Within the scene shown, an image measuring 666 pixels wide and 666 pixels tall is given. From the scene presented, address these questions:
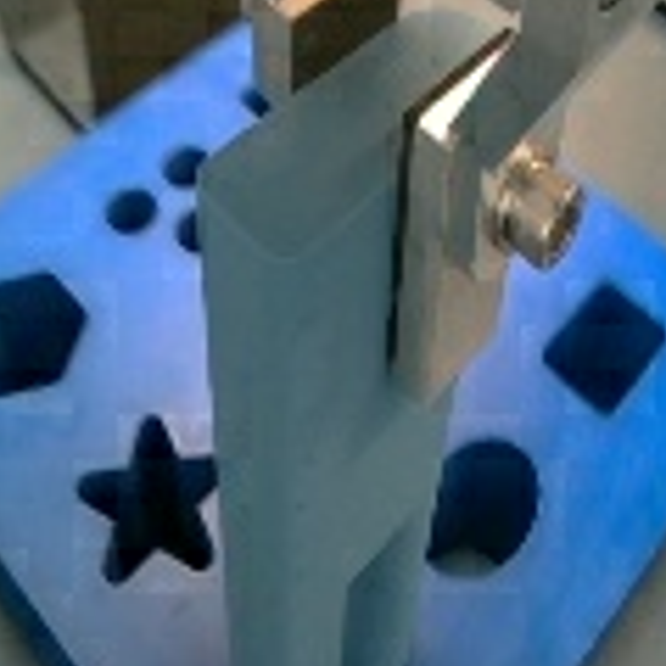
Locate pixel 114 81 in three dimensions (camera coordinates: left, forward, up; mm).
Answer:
(95, 391, 81)

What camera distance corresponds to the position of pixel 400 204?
0.127m

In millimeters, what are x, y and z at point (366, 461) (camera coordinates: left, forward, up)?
(-6, 156, -17)

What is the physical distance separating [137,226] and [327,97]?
0.707 ft

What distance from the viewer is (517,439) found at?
27.8 centimetres

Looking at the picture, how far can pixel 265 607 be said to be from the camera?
16.4cm

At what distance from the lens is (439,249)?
12.2 centimetres

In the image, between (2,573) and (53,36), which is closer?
(2,573)

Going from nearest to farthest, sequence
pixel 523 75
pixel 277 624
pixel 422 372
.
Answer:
pixel 523 75
pixel 422 372
pixel 277 624

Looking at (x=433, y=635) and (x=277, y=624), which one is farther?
(x=433, y=635)

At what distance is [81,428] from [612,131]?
29.0 centimetres

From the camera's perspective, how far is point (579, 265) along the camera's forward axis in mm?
319

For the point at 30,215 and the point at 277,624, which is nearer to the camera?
the point at 277,624

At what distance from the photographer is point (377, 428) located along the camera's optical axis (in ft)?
0.502

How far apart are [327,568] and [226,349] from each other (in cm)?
4.6

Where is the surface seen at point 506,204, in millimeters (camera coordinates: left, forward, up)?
(-22, 115, 12)

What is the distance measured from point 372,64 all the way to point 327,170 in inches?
0.81

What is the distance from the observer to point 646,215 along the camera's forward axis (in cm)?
41.0

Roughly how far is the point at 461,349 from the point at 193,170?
223 millimetres

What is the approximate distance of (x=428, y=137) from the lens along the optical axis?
0.116 meters

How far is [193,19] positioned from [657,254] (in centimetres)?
21.5

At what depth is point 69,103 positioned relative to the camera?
420 millimetres

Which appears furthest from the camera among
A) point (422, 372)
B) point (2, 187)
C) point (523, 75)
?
point (2, 187)
